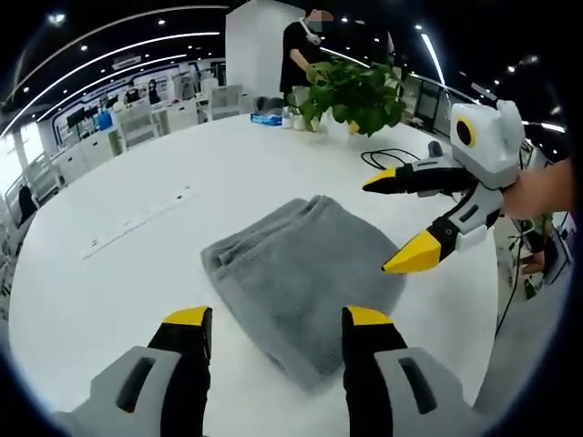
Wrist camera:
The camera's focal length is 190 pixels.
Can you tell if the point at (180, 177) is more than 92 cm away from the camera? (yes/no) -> No.
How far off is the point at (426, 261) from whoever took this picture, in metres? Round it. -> About 0.12 m from the camera.
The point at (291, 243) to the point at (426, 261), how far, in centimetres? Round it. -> Roughly 14 cm in a straight line.
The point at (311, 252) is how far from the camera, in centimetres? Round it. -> Approximately 20 cm.
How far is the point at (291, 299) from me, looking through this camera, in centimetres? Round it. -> Roughly 16 cm from the viewpoint.
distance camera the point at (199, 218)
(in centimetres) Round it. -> 29 cm, roughly.
